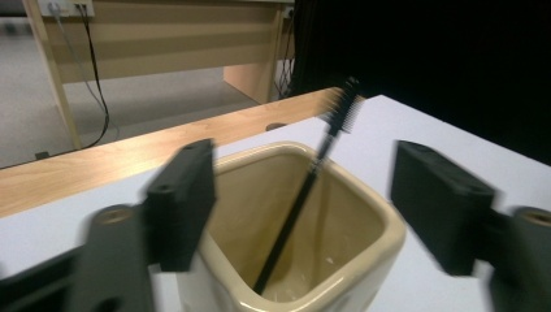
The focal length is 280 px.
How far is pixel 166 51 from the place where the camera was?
1392 millimetres

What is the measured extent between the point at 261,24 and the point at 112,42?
0.791 m

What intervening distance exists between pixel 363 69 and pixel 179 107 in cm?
118.4

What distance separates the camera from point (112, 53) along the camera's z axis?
49.40 inches

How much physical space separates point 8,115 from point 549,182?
2.210 m

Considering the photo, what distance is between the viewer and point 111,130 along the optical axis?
5.044 ft

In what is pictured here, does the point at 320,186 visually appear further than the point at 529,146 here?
No

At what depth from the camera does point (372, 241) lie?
0.426 feet

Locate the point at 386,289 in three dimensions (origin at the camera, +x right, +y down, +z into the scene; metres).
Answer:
(0.084, 0.101, 0.213)

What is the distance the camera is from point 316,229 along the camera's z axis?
168mm

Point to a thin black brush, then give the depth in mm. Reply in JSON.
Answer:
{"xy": [306, 189], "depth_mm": 148}

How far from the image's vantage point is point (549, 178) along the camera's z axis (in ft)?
1.205

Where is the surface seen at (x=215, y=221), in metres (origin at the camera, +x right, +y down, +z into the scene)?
(-0.032, 0.035, 0.151)

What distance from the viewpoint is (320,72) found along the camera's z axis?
1.395 m

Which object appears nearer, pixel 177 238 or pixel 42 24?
pixel 177 238

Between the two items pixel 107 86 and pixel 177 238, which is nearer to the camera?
pixel 177 238

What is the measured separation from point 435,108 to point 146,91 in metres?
1.788

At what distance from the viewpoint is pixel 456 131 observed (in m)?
0.450
